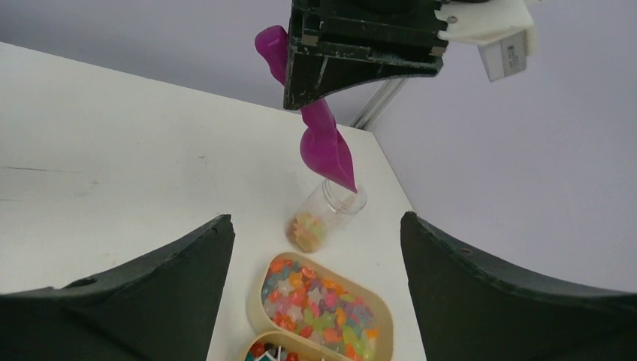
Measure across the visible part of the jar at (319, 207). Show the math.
Physical size ~ 5.8 cm
Edges: (309, 197), (339, 227)
Apparent size = sqrt((339 - 309)**2 + (227 - 197)**2) = 42 px
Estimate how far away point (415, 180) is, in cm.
72.0
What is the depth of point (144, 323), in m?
0.07
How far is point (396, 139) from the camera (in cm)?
77.6
